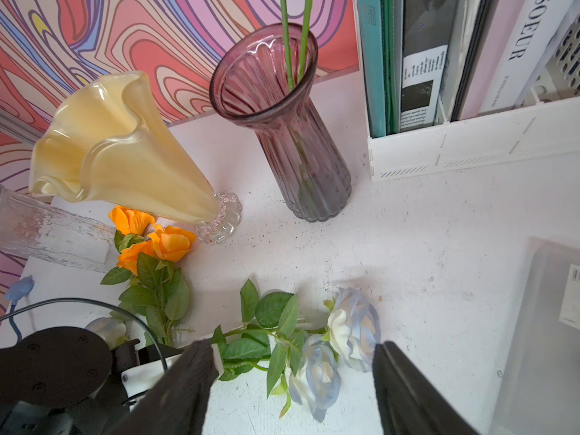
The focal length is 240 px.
[request] Suppose the blue book at (377, 124) and the smoky purple vase at (252, 98) swapped positions. From the camera's view, which side of the smoky purple vase at (252, 98) would the blue book at (377, 124) sit on, left or right?
[reply] left
[request] In a Ken Burns effect going from the smoky purple vase at (252, 98) to the creamy yellow vase at (109, 153), does the view drift left or right?
[reply] left
[request] If the image were rotated 180 degrees in its own plane, which side of the blue book at (377, 124) would the creamy yellow vase at (109, 153) be on, right or left?
[reply] right
